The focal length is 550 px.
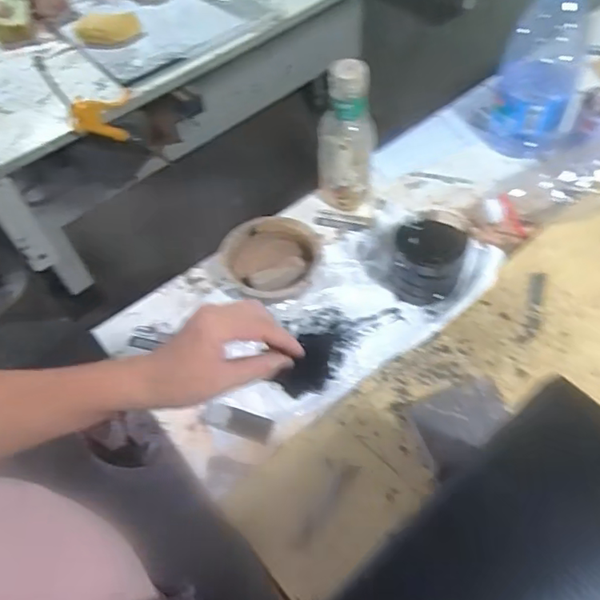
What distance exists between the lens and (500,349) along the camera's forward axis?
0.643m

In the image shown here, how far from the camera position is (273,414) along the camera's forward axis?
0.627 m

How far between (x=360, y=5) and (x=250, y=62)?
387mm

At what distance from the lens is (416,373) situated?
24.88 inches

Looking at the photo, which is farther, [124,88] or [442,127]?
[124,88]

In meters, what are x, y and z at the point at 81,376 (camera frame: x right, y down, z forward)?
(-0.175, 0.061, 0.440)

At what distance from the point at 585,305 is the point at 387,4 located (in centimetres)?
140.8

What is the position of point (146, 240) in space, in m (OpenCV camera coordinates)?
(-0.578, -0.225, 2.075)

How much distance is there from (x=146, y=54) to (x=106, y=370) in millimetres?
840

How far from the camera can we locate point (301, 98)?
91.86 inches

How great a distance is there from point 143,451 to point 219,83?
1.123m

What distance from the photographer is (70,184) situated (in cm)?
139.3

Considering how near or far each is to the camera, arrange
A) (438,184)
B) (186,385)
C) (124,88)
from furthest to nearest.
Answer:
(124,88) > (438,184) > (186,385)

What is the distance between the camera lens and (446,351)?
2.116ft

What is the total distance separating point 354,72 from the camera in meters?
0.658

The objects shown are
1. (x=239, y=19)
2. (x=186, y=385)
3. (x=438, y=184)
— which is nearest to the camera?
(x=186, y=385)

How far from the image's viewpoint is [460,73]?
179.1cm

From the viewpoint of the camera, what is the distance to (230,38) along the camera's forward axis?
111.3 cm

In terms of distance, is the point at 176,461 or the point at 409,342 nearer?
the point at 409,342

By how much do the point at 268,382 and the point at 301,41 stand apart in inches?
58.90

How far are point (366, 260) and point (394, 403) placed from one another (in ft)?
0.743

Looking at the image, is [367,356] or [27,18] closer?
[367,356]

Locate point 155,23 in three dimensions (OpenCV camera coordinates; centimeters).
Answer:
(-31.6, -60.5, 120.2)
